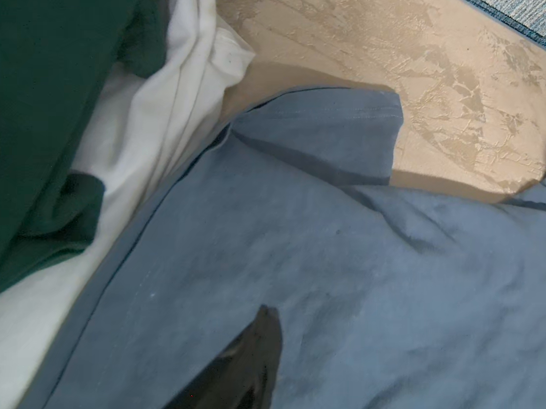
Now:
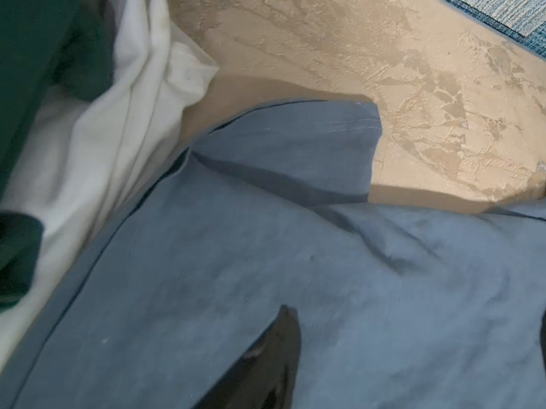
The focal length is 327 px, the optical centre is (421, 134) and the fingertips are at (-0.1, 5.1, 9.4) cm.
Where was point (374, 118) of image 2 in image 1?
[396, 107]
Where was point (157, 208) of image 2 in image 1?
[200, 178]
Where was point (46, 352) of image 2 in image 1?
[106, 297]
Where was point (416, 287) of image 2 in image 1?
[434, 267]
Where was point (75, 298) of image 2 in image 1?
[130, 253]
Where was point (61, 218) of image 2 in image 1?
[120, 180]
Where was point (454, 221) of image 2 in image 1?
[471, 208]
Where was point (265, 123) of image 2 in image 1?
[296, 106]
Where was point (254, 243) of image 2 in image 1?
[285, 215]
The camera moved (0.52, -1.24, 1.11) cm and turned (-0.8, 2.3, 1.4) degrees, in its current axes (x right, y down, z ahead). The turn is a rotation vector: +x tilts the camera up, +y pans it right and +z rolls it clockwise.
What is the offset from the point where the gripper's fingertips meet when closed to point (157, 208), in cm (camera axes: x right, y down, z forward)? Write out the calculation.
Match in image 1: (200, 178)
Lens distortion: small
Corrected for the turn = (200, 178) rotated by (0.8, -2.3, -1.4) degrees = (182, 180)
Shift in y = 180 - 208 = -28 px
Pixels from centre = 180 - 134 = 46 px
Depth = (focal length * move down - pixels from centre * move ahead) / shift = (327 * (-1.24) - 46 * 1.11) / (-28) = (-405.48 - 51.06) / (-28) = -456.54 / (-28) = 16.3 cm
Right of the camera ≈ -13.1 cm
Down from the camera ≈ 3.5 cm
From the fingertips = (right, down, depth) - fingertips = (-13.1, 3.5, 16.3) - (-0.1, 5.1, 9.4) = (-13.0, -1.6, 6.9) cm
Between the fingers? no
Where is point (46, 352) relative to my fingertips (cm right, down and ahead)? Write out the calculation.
Match in image 1: (106, 297)
Lens distortion: small
Corrected for the turn = (106, 297) rotated by (0.8, -2.3, -1.4) degrees = (86, 306)
Shift in y = 306 - 352 = -46 px
Pixels from centre = 306 - 134 = 172 px
Depth = (focal length * move down - pixels from centre * move ahead) / shift = (327 * (-1.24) - 172 * 1.11) / (-46) = (-405.48 - 190.92) / (-46) = -596.4 / (-46) = 13.0 cm
Right of the camera ≈ -14.9 cm
Down from the camera ≈ 8.2 cm
From the fingertips = (right, down, depth) - fingertips = (-14.9, 8.2, 13.0) - (-0.1, 5.1, 9.4) = (-14.8, 3.1, 3.6) cm
Between the fingers? no
